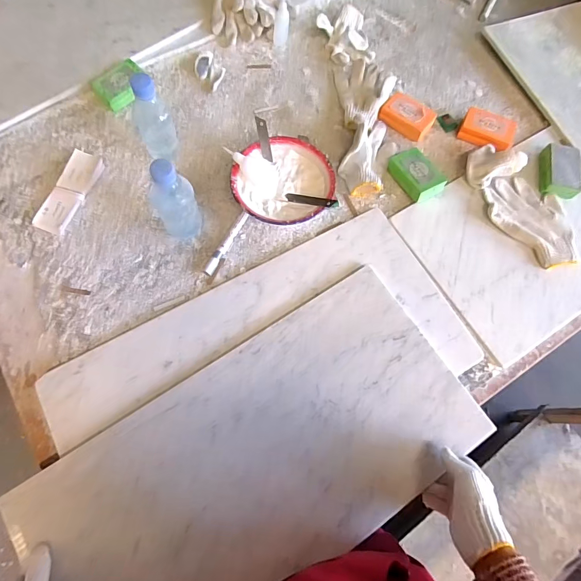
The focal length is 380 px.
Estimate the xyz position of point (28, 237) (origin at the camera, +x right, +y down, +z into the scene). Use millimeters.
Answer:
(-436, -89, 630)

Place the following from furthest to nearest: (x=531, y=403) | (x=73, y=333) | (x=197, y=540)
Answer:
(x=531, y=403) > (x=73, y=333) > (x=197, y=540)

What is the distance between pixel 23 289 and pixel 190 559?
472mm

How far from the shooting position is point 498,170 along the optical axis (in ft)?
2.225

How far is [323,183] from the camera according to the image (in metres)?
0.661

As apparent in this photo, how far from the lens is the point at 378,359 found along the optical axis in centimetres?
57.5

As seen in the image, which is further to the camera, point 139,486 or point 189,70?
point 189,70

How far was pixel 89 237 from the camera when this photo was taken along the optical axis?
636mm

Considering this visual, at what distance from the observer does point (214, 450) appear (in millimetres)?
522

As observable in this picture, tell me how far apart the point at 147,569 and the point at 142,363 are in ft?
0.855

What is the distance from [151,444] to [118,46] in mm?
752

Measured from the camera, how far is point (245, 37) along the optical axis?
78.9 centimetres

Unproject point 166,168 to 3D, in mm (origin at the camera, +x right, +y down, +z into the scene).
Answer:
(-166, -163, 505)

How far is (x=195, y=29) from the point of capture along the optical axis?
0.788m

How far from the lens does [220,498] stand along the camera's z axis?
50.4 cm

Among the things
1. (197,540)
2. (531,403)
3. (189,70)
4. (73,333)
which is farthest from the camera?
(531,403)

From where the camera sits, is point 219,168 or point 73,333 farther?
point 219,168

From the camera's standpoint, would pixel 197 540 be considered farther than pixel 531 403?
No

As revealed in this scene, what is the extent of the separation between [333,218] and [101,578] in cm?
61.1

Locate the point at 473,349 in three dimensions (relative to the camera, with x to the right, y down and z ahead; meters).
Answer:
(0.289, 0.094, 0.599)

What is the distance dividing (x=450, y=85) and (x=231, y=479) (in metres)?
0.858

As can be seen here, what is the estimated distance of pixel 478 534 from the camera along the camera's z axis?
42.0 cm

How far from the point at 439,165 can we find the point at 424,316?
1.023 ft
